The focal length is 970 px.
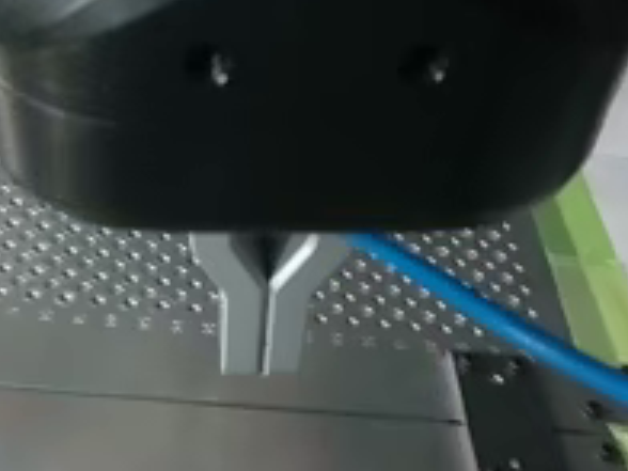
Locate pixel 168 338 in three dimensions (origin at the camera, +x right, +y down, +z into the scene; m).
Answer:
(-0.087, 0.061, 0.577)

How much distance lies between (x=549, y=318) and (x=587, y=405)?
0.223 feet

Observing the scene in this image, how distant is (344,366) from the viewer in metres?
0.590

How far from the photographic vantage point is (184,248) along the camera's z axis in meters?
0.634

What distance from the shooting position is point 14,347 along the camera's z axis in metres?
0.547

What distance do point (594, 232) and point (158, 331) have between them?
0.331 metres

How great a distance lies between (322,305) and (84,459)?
0.619 ft

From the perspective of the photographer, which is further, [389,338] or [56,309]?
[389,338]

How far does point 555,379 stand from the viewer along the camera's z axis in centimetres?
61.8

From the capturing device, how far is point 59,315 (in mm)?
571

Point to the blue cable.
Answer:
[591,376]

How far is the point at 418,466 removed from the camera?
1.806ft

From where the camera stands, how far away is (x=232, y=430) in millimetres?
539

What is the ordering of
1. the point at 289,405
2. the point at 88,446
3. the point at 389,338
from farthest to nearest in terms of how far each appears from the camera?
the point at 389,338, the point at 289,405, the point at 88,446

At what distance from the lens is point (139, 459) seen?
51.3 cm

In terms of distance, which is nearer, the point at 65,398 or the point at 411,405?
the point at 65,398

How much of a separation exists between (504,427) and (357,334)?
0.335ft

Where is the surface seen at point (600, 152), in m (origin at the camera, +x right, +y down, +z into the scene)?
(0.221, -0.063, 0.801)
